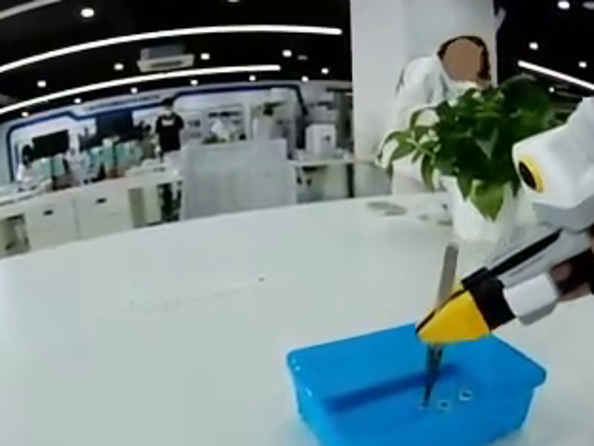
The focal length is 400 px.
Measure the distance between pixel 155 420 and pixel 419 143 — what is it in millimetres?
657

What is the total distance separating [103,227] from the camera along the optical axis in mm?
2419

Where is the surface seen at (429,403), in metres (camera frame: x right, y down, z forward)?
(0.109, 0.147, 0.295)

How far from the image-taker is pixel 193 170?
1.66 metres

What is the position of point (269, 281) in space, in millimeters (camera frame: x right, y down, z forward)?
(-42, 88, 610)

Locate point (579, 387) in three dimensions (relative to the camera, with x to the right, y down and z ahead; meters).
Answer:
(0.265, 0.145, 0.285)

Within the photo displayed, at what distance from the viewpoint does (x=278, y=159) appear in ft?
5.83

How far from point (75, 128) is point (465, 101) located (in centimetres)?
542.0

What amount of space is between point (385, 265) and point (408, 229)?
0.25 m

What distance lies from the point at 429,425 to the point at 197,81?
17.348 feet

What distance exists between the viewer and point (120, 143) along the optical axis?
15.653ft

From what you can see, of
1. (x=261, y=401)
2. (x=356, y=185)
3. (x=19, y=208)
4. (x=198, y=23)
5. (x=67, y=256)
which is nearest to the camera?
(x=261, y=401)

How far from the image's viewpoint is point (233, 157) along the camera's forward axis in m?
1.72

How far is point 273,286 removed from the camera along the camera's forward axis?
589 mm

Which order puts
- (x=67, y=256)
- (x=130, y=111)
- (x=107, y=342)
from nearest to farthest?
(x=107, y=342) < (x=67, y=256) < (x=130, y=111)

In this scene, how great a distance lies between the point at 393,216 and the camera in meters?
1.00

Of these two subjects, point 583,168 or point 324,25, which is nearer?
point 583,168

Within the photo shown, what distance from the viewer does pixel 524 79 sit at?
2.112ft

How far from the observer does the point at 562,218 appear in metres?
0.22

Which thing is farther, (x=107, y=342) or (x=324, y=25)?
(x=324, y=25)

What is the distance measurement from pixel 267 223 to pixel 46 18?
3.95 m

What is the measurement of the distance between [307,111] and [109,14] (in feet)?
8.99
